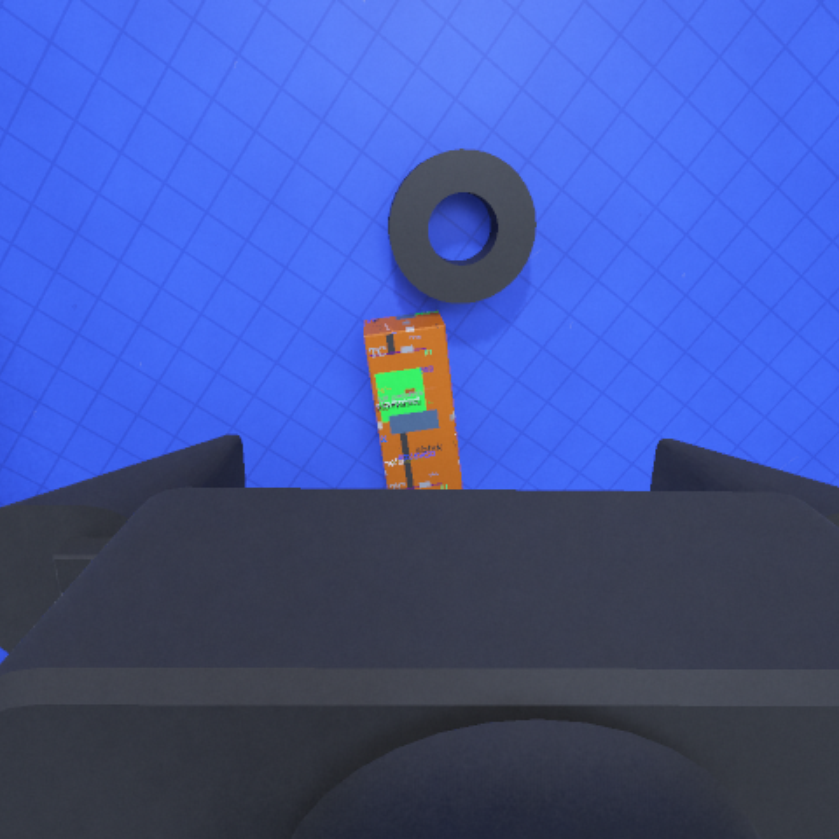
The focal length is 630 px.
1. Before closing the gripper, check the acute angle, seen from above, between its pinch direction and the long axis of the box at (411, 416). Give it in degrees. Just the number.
82
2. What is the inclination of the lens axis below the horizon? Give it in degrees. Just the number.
69
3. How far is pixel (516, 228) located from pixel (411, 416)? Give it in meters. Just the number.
0.099
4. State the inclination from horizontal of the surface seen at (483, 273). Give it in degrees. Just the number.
0
